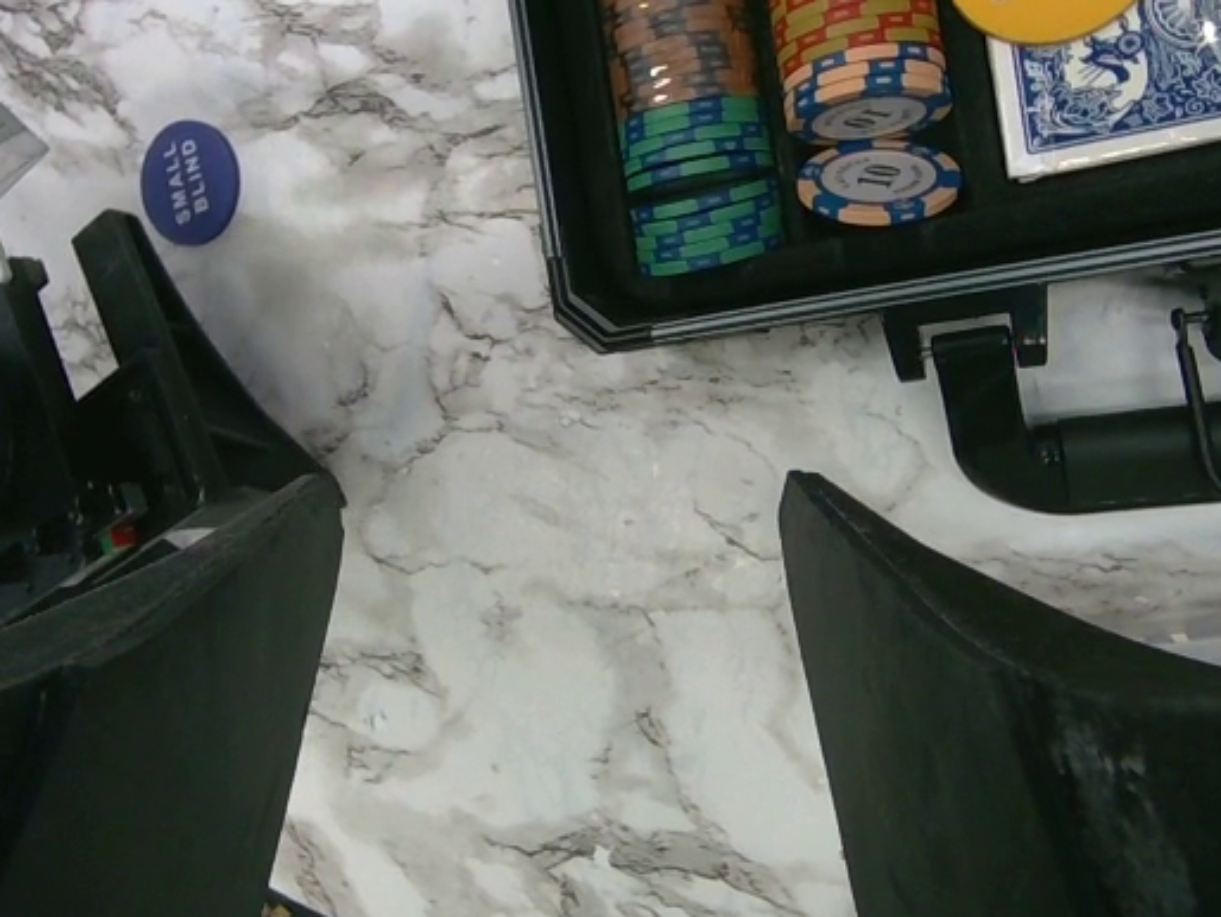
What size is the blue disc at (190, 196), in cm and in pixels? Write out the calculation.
Physical size ≈ 4.6 cm
Opposite edges: (190, 122), (190, 243)
Apparent size = 243 - 122 = 121 px
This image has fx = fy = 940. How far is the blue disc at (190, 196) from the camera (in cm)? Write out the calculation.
Depth = focal length × physical size / apparent size = 940 × 4.6 / 121 = 35.7 cm
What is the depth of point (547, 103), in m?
0.25
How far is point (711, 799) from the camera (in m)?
0.29
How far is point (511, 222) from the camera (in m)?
0.31
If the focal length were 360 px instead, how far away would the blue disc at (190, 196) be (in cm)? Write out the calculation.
Depth = focal length × physical size / apparent size = 360 × 4.6 / 121 = 13.7 cm
